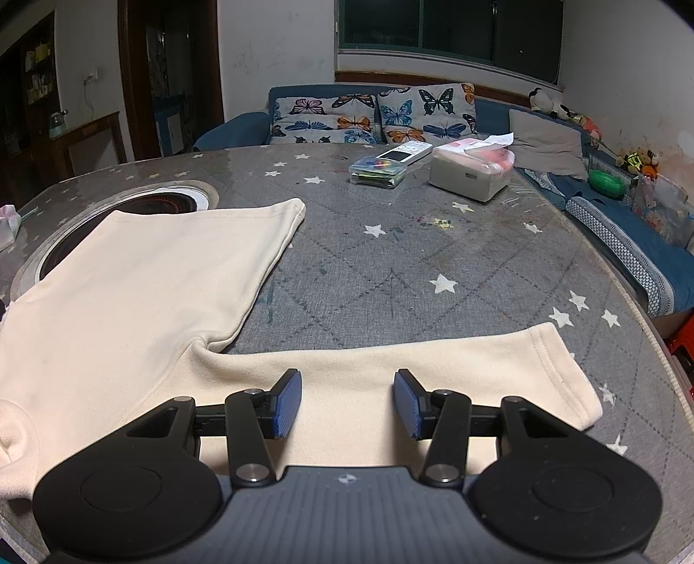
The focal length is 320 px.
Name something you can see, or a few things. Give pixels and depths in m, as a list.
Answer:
- grey starred table [434, 243]: 0.290 m

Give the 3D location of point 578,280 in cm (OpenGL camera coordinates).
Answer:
(22.6, 2.0, -25.5)

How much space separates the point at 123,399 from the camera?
0.490 feet

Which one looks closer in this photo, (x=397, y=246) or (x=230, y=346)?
(x=230, y=346)

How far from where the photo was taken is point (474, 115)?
5.405 feet

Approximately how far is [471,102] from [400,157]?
1.663 m

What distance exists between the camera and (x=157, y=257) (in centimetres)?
26.7

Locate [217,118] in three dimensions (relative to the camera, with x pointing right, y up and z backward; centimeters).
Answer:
(-92.7, 129.4, -190.6)

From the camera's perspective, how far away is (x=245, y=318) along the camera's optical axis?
0.678 feet

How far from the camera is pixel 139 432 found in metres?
0.064

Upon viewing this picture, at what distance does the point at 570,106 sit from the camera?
1.976m

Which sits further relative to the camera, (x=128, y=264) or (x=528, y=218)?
(x=528, y=218)

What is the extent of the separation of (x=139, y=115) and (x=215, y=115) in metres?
0.737

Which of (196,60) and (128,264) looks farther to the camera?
(196,60)

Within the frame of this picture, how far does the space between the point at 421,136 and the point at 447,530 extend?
198.1 cm

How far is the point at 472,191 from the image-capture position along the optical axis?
36.9 cm

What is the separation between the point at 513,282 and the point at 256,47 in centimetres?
224.2

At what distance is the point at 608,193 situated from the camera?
1.385 meters
